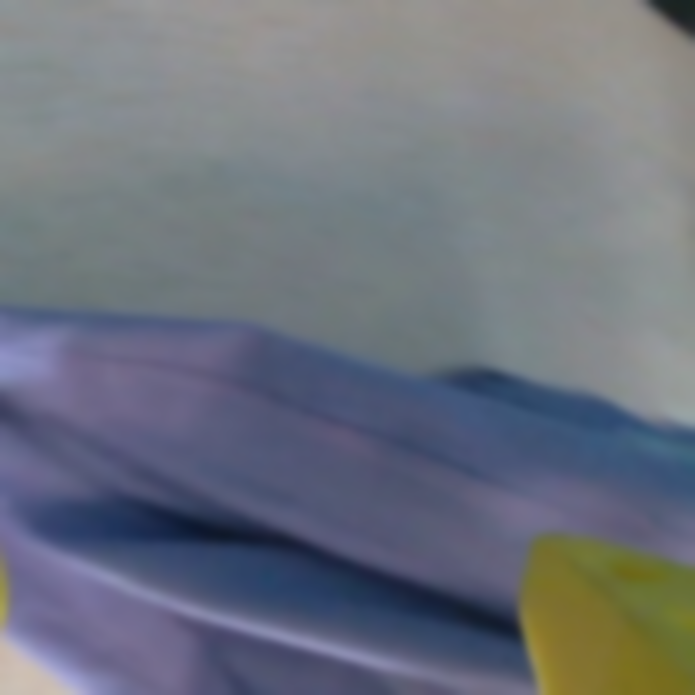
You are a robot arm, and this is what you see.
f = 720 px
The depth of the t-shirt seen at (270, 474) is twenty-one centimetres.
